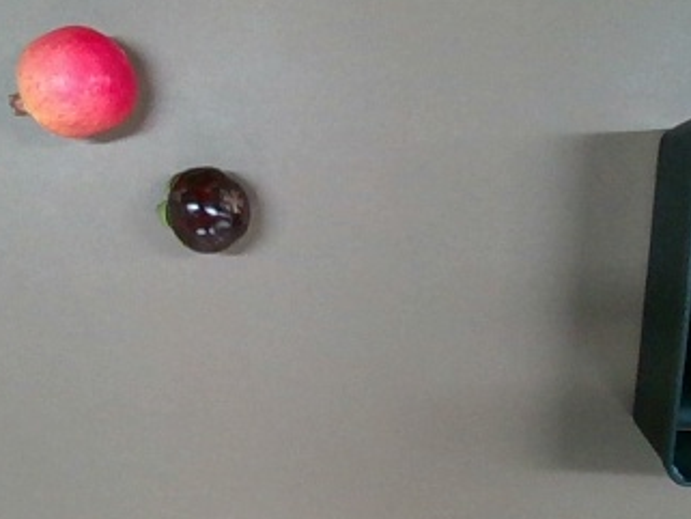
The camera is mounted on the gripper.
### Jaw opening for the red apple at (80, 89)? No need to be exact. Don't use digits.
Eighty millimetres

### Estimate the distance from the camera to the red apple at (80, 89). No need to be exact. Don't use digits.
Five hundred fifty-five millimetres

